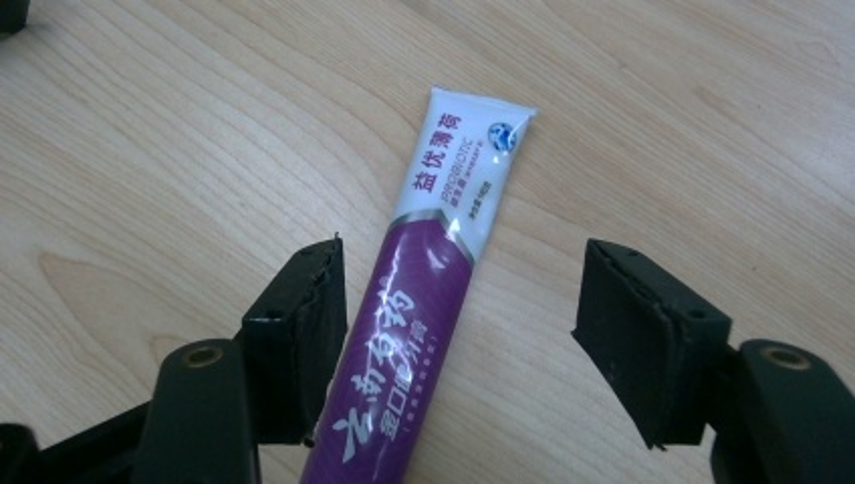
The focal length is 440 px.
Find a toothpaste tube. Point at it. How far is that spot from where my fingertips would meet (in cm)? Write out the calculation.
Where the fingertips would meet: pixel (461, 267), depth ≈ 11.2 cm
Toothpaste tube: pixel (472, 130), depth ≈ 17.3 cm
Forward = object depth − fingertip depth = 17.3 − 11.2 = 6.1 cm
Right of the fingertips ≈ 0.9 cm
Down from the fingertips ≈ -5.0 cm
Total distance = √(forward² + right² + down²) = √(6.1² + 0.9² + (-5.0)²) = 7.9 cm
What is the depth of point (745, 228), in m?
0.184
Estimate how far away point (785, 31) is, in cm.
21.6
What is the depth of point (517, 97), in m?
0.197
